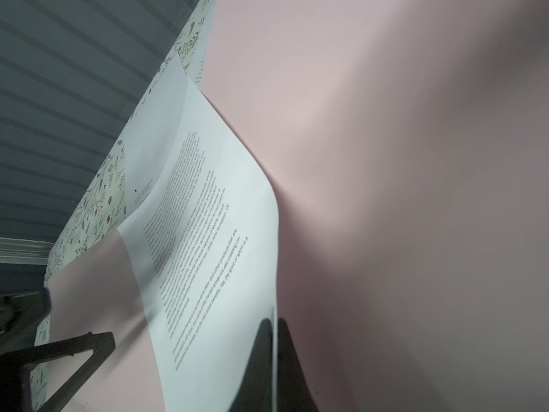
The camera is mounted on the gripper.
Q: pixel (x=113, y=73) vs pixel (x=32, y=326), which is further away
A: pixel (x=113, y=73)
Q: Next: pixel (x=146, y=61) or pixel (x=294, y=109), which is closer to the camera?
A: pixel (x=294, y=109)
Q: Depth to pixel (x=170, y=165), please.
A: ~262 mm
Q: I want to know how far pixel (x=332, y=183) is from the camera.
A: ~122 mm
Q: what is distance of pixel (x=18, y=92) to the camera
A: ~431 mm
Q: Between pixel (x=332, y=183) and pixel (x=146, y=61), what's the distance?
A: ~536 mm
